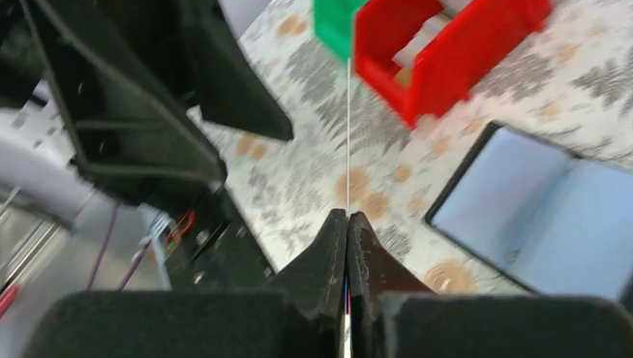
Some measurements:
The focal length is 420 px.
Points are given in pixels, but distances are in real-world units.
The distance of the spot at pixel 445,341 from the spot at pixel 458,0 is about seventeen inches.
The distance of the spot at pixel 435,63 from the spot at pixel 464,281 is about seven inches.
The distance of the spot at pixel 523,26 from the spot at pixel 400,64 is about five inches.
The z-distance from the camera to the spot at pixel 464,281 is twelve inches.
